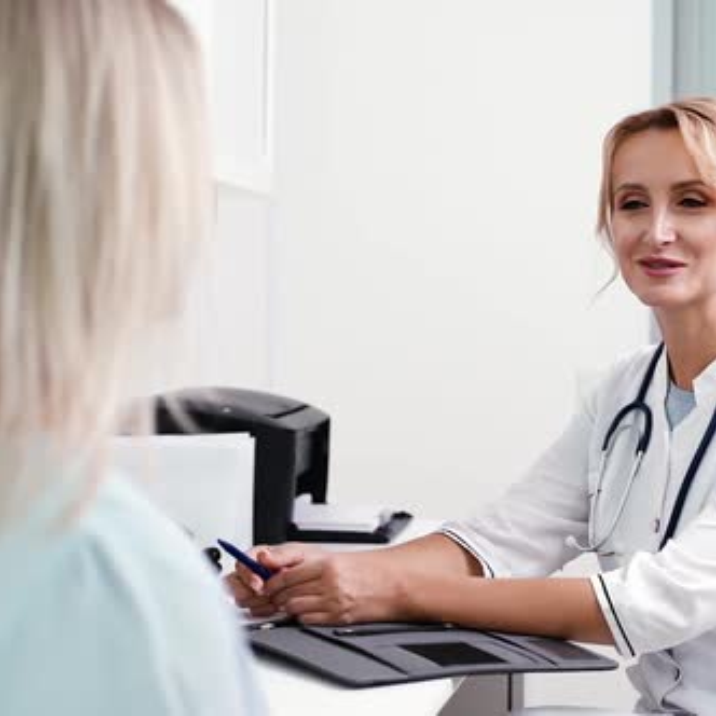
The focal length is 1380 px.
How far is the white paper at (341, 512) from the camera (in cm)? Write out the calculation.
Opposite edges: (293, 507), (387, 520)
True span ≈ 14.1 cm
Span in the image = √((387 − 293)² + (520 − 507)²) = 95 px
Depth = focal length × true span / span in the image = 1380 × 14.1 / 95 = 204.8 cm
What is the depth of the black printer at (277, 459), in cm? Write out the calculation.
Opposite edges: (153, 429), (330, 429)
True span ≈ 24.5 cm
Span in the image = 330 − 153 = 177 px
Depth = focal length × true span / span in the image = 1380 × 24.5 / 177 = 191.0 cm
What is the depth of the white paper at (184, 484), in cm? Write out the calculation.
Opposite edges: (115, 461), (254, 461)
True span ≈ 16.7 cm
Span in the image = 254 − 115 = 139 px
Depth = focal length × true span / span in the image = 1380 × 16.7 / 139 = 165.8 cm
